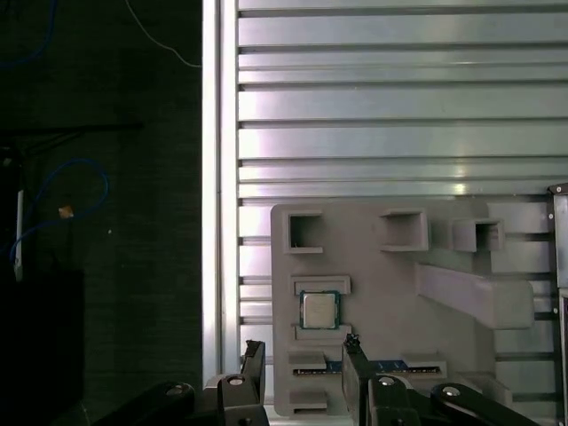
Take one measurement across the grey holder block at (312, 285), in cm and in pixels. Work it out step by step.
True size ≈ 5.5 cm
Opposite edges: (292, 285), (350, 285)
Size in pixels = 350 - 292 = 58 px
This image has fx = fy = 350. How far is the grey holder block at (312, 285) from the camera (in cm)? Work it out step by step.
Depth = focal length * true size / size in pixels = 350 * 5.5 / 58 = 33.2 cm
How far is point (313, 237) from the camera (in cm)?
35.1
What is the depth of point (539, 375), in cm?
34.7
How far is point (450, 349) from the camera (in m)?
0.343
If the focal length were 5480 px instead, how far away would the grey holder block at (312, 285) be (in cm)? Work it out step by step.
Depth = focal length * true size / size in pixels = 5480 * 5.5 / 58 = 519.7 cm
